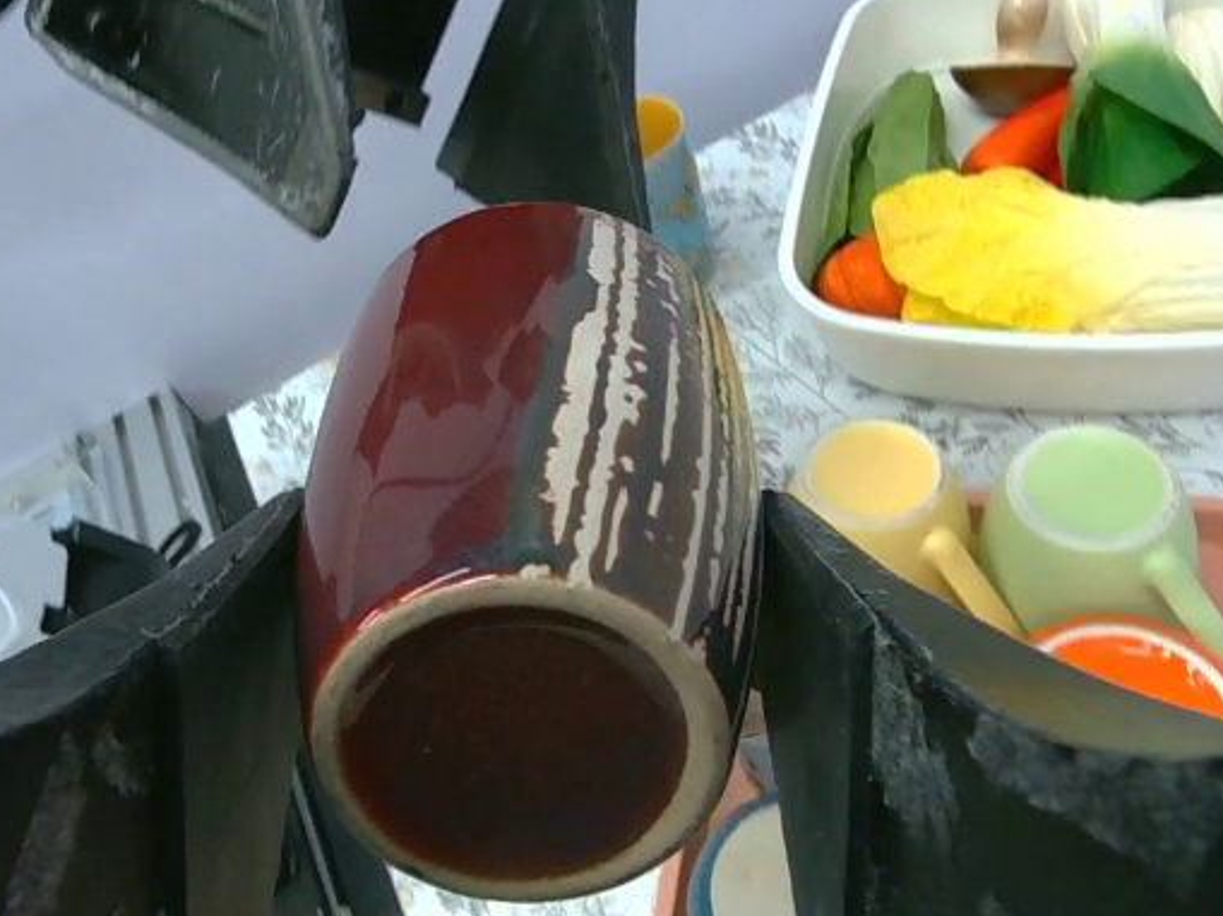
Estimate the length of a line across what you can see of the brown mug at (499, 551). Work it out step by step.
Physical size: about 5.1 cm
Endpoints: (301, 551), (758, 551)
Size in pixels = 758 - 301 = 457 px
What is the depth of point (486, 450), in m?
0.106
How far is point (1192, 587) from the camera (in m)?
0.360
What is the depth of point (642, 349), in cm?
12.2
